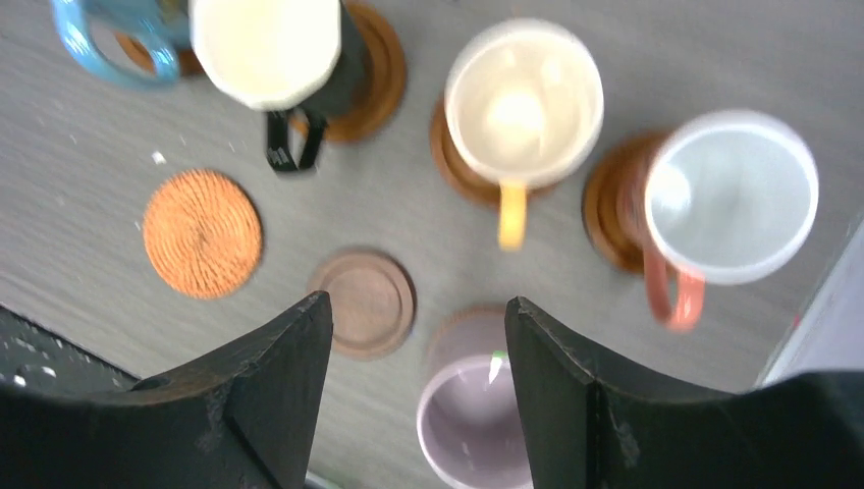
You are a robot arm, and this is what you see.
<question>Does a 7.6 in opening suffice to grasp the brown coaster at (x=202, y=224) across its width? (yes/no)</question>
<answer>yes</answer>
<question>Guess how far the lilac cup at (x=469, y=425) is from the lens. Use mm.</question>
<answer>346</answer>
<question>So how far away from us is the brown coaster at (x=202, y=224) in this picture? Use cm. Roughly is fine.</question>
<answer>37</answer>
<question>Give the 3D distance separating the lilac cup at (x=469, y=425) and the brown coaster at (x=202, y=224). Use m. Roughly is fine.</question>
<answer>0.28</answer>
